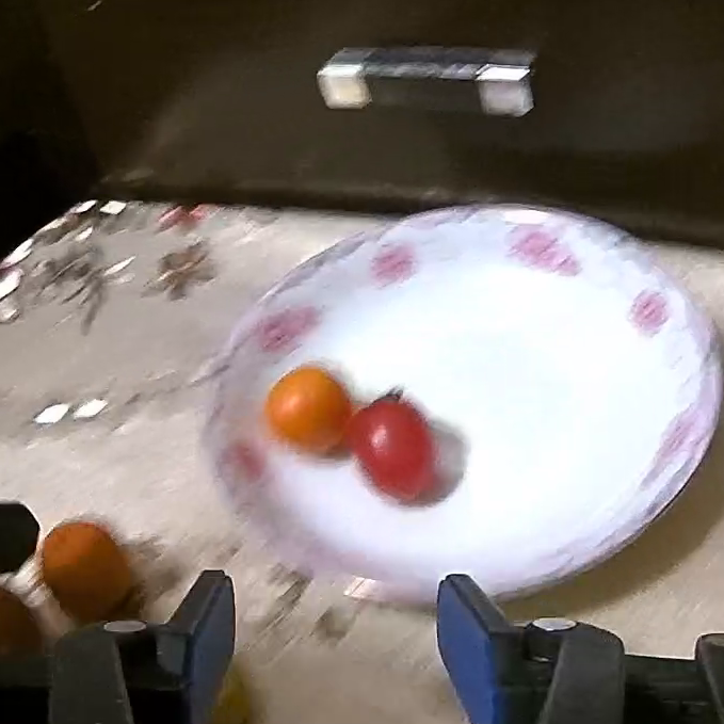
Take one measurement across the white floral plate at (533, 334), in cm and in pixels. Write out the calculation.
Physical size ≈ 17.7 cm
Opposite edges: (208, 416), (720, 389)
Size in the image = √((720 - 208)² + (416 - 389)²) = 513 px
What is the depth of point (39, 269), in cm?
42.9
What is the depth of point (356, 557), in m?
0.248
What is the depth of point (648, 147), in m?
0.295
